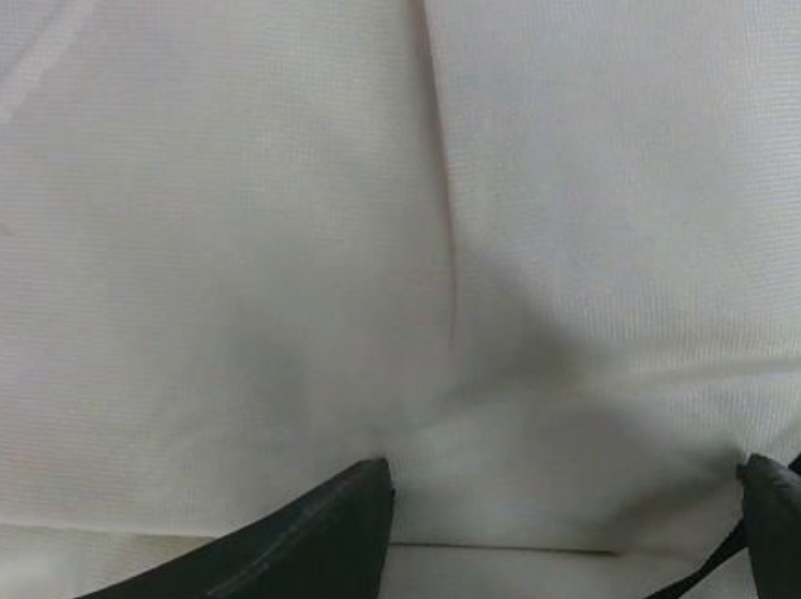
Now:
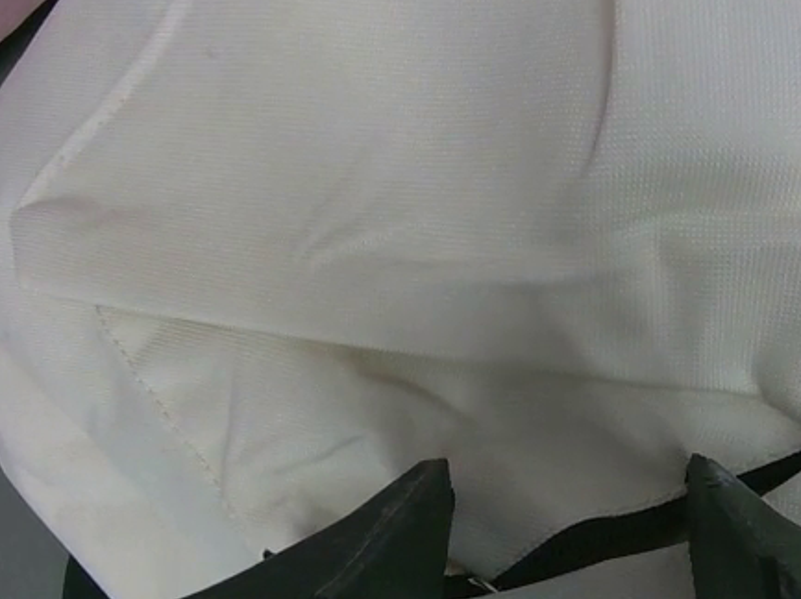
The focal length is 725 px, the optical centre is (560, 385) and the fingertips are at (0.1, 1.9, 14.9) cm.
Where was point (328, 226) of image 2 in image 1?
[176, 417]
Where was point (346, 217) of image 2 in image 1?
[192, 408]
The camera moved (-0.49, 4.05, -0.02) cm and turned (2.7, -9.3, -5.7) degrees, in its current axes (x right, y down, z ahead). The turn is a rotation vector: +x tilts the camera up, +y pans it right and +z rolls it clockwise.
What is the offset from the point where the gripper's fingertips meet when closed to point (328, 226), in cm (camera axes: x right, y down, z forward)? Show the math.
Match in image 1: (176, 417)
Lens distortion: small
Without the rotation = (176, 417) rotated by (-2.7, 9.3, 5.7) degrees = (312, 418)
Disparity in y = 418 − 226 = 192 px
Pixels from centre = 418 − 385 = 33 px
Depth = (focal length × move down − pixels from centre × move ahead) / disparity = (725 × 4.05 − 33 × (-0.02)) / 192 = (2936.25 − (-0.66)) / 192 = 2936.91 / 192 = 15.3 cm
Right of the camera = (x − centre x) × depth / focal length = (328 − 560) × 15.3 / 725 = -4.9 cm
Down from the camera = (y − centre y) × depth / focal length = (226 − 385) × 15.3 / 725 = -3.4 cm
Offset = (right, down, depth) − fingertips = (-4.9, -3.4, 15.3) − (0.1, 1.9, 14.9) = (-5.0, -5.3, 0.4) cm
Would closing now pinch that exact spot? no
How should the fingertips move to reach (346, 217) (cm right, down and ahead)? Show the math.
Match in image 1: (192, 408)
Lens distortion: small
Without the rotation = (192, 408) rotated by (-2.7, 9.3, 5.7) degrees = (327, 411)
Disparity in y = 411 − 217 = 194 px
Pixels from centre = 411 − 385 = 26 px
Depth = (focal length × move down − pixels from centre × move ahead) / disparity = (725 × 4.05 − 26 × (-0.02)) / 194 = (2936.25 − (-0.52)) / 194 = 2936.77 / 194 = 15.1 cm
Right of the camera = (x − centre x) × depth / focal length = (346 − 560) × 15.1 / 725 = -4.5 cm
Down from the camera = (y − centre y) × depth / focal length = (217 − 385) × 15.1 / 725 = -3.5 cm
Offset = (right, down, depth) − fingertips = (-4.5, -3.5, 15.1) − (0.1, 1.9, 14.9) = (-4.6, -5.4, 0.2) cm
Would closing now pinch that exact spot? no
